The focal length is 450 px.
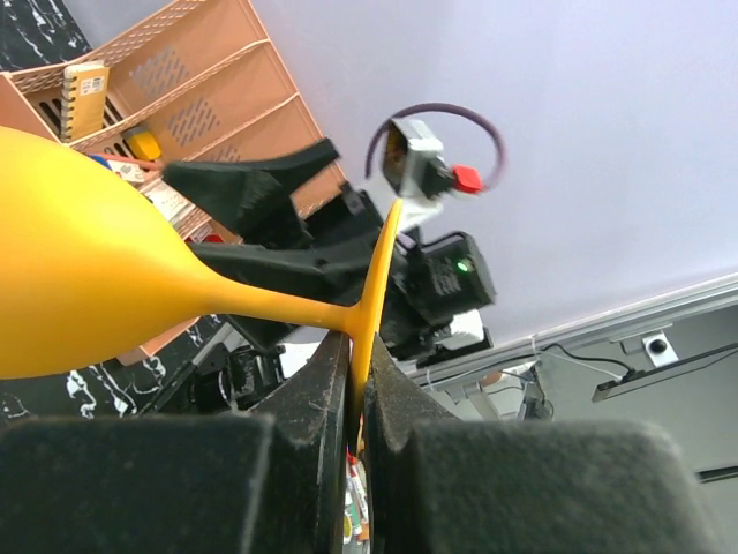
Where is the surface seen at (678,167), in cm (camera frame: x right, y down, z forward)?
(47.2, -16.6, 66.2)

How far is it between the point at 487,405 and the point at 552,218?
1.295 ft

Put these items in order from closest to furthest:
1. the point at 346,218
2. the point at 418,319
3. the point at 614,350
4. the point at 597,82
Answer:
the point at 346,218 → the point at 418,319 → the point at 597,82 → the point at 614,350

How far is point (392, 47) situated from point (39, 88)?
18.07 inches

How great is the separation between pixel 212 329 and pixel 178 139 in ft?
1.01

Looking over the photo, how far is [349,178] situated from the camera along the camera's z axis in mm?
754

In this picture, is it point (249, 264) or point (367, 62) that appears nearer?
point (249, 264)

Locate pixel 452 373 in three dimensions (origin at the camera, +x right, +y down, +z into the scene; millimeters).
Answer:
(175, 178, 861)

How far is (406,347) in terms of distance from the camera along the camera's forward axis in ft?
1.29

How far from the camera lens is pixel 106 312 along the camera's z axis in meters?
0.14

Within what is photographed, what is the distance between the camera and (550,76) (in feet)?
2.09

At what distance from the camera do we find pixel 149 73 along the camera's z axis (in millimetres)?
668

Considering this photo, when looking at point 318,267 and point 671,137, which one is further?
point 671,137

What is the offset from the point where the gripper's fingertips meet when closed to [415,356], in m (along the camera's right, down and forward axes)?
(0.051, 0.048, 0.253)

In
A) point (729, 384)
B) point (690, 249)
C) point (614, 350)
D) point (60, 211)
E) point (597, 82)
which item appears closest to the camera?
point (60, 211)

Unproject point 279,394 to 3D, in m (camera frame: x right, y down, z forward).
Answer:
(-0.016, 0.023, 0.091)

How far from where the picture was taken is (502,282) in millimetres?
793

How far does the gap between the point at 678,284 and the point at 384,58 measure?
604 millimetres

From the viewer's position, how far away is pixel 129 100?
0.69m

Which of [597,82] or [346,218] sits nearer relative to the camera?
[346,218]

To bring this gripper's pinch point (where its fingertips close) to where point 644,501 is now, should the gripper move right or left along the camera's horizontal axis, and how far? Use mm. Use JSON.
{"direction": "right", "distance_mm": 21}

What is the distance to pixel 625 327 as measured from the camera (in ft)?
2.52

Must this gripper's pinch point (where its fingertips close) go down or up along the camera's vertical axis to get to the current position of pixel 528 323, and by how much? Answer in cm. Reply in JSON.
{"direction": "down", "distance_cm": 6.1}

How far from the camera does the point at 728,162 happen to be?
2.129 feet

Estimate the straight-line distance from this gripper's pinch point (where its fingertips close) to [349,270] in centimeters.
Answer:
10.7

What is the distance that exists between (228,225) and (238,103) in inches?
16.92

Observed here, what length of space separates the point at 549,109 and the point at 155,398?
67.8cm
